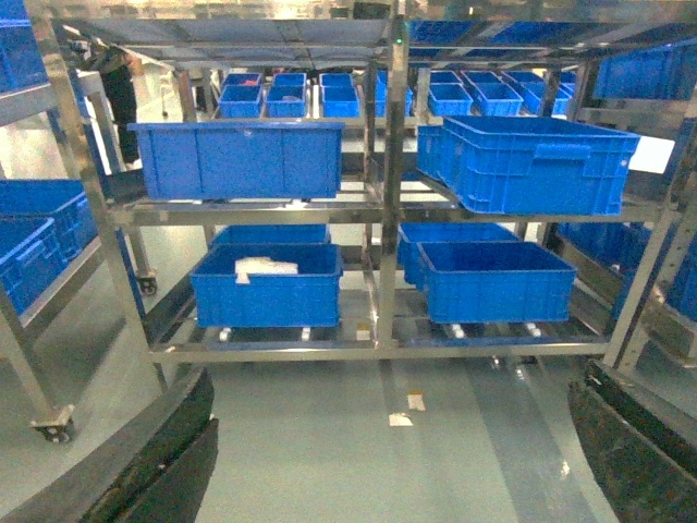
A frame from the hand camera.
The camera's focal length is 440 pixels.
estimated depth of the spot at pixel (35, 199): 154.6 cm
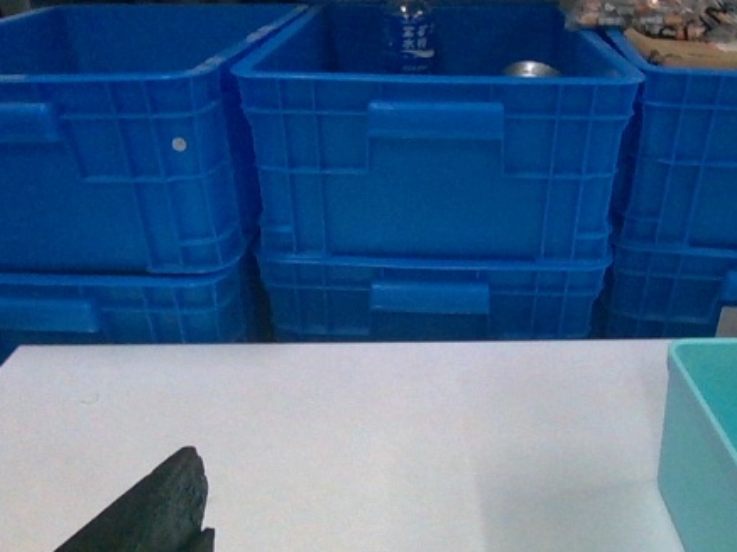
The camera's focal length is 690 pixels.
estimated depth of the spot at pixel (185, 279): 57.4 cm
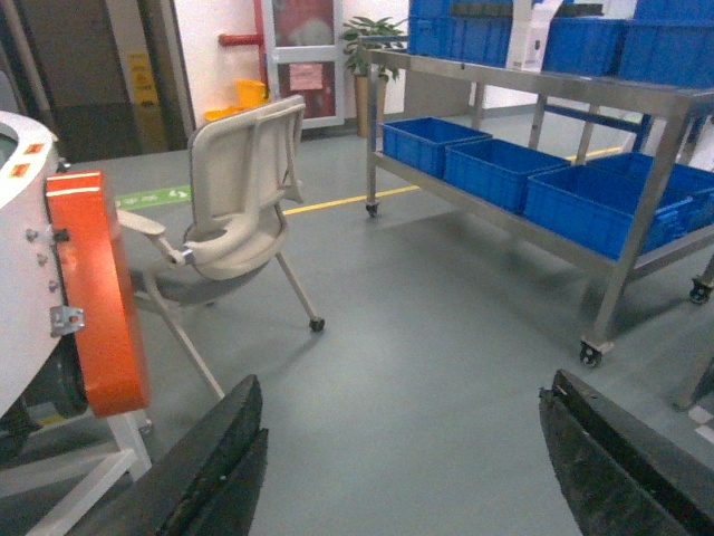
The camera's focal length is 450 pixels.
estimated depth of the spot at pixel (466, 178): 189.5 cm
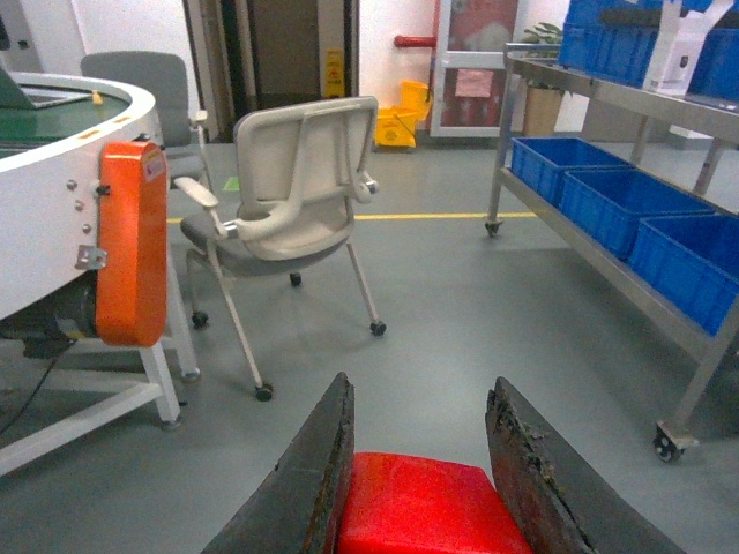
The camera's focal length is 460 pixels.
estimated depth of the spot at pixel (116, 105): 141.6 cm
